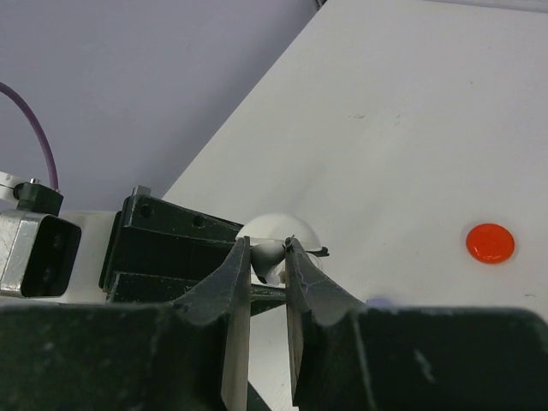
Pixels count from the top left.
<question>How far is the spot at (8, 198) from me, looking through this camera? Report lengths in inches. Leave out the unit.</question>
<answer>6.8</answer>
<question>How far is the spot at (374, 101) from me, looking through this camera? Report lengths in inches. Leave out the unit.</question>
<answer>22.4</answer>
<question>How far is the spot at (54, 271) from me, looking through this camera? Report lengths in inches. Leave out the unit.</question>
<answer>6.9</answer>
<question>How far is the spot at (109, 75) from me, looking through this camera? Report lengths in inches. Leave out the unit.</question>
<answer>22.9</answer>
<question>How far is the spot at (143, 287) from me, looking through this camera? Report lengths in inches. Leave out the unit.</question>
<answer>7.5</answer>
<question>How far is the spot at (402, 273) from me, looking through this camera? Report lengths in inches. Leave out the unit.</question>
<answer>17.1</answer>
